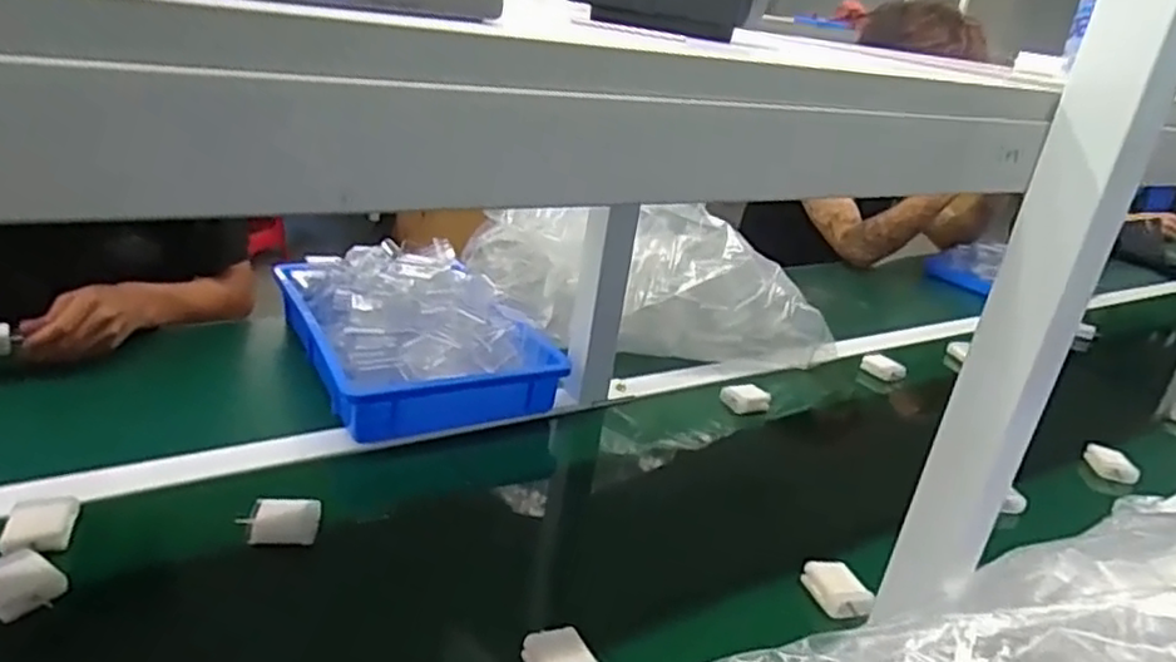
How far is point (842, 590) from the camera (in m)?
0.65
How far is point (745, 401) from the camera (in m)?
0.95
